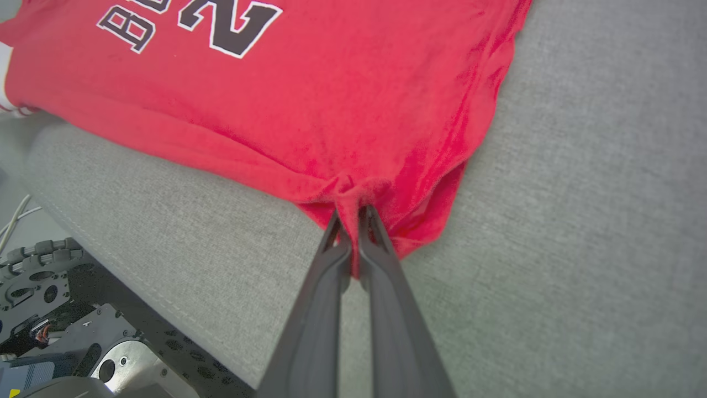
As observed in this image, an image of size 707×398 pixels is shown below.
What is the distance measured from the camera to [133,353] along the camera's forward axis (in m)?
0.351

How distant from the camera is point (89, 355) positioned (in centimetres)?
36.3

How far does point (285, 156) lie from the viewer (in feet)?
0.475

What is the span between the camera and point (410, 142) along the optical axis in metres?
0.134

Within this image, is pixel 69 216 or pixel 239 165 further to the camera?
pixel 69 216

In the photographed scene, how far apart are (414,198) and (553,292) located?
71 millimetres

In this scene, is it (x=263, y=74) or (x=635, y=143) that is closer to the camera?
(x=635, y=143)

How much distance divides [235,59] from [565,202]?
0.200 metres

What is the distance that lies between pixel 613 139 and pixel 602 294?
0.074m

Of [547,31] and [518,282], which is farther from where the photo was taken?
[547,31]

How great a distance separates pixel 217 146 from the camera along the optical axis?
0.151m

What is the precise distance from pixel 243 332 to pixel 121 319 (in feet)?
1.250

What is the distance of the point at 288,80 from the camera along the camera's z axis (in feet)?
0.519

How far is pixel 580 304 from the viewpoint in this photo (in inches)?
4.36

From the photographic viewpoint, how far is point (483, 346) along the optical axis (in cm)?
11.3

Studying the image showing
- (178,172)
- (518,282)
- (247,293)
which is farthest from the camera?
(178,172)

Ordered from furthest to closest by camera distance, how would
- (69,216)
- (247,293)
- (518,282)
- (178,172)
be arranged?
(69,216), (178,172), (247,293), (518,282)

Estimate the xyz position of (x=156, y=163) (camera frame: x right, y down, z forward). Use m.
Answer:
(-0.123, -0.020, 0.168)

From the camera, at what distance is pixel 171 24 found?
19.1cm

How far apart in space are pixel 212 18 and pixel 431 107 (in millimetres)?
164

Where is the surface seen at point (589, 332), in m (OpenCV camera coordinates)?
(0.099, 0.057, 0.108)

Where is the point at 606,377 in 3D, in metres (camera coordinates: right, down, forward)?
(0.104, 0.074, 0.103)

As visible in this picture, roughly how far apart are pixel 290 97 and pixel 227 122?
40 mm
